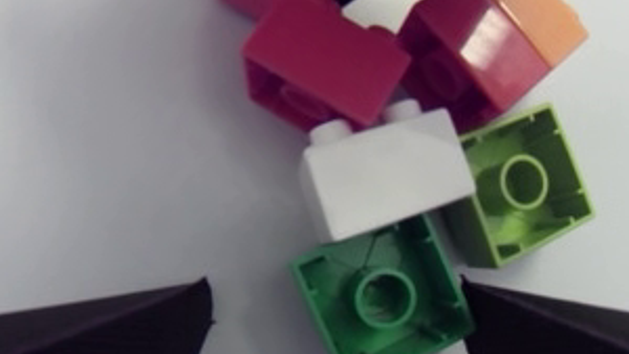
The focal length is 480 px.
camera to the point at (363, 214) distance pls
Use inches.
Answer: 3.6 in from the camera.
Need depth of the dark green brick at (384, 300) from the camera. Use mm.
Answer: It's roughly 103 mm from the lens.
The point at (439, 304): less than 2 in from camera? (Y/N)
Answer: N
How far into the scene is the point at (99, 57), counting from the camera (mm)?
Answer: About 125 mm.
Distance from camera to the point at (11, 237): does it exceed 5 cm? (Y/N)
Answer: Y
